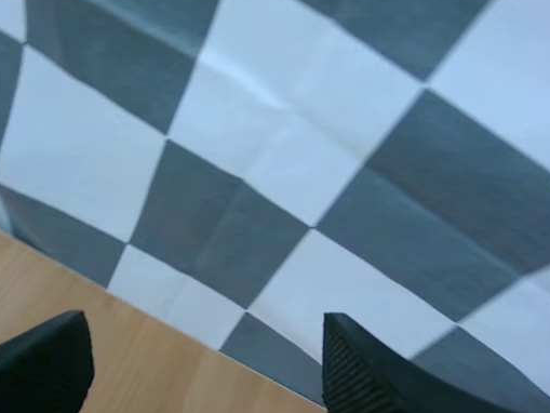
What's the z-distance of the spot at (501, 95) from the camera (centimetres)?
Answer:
26.6
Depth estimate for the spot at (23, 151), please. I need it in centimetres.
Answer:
42.4
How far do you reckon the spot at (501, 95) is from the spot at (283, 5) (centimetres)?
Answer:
15.2
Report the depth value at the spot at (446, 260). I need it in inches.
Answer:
13.5
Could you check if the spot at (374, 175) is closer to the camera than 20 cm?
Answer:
No.
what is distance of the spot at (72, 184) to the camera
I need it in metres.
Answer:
0.432
